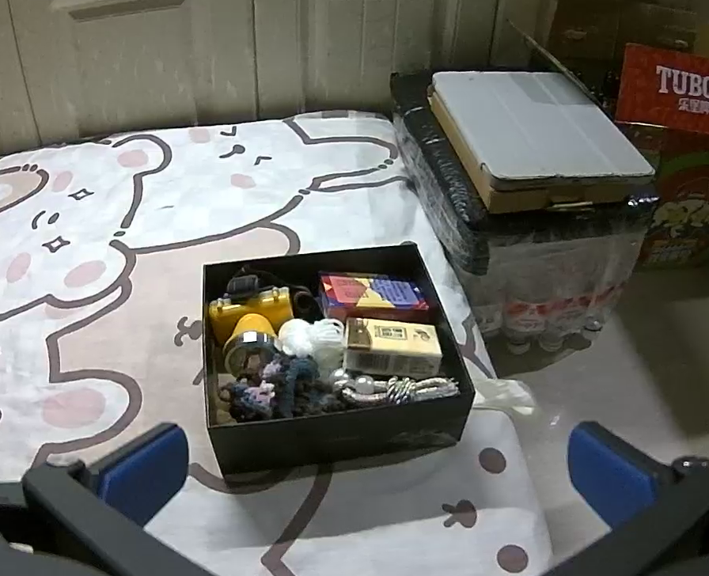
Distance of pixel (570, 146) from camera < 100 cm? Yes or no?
yes
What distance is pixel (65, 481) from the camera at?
about 8.3 cm
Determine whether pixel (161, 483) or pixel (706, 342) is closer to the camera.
pixel (161, 483)
